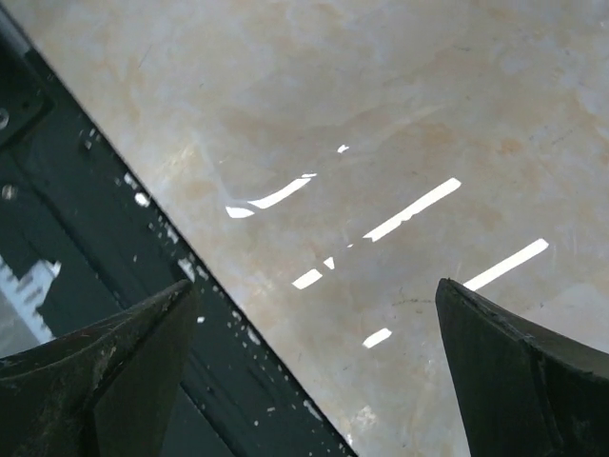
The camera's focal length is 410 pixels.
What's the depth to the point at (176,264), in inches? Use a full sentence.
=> In camera coordinates, the point at (176,264) has a depth of 11.7 inches.
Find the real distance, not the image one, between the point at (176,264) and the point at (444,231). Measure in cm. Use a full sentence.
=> The segment joining the point at (176,264) and the point at (444,231) has a length of 18.7 centimeters.
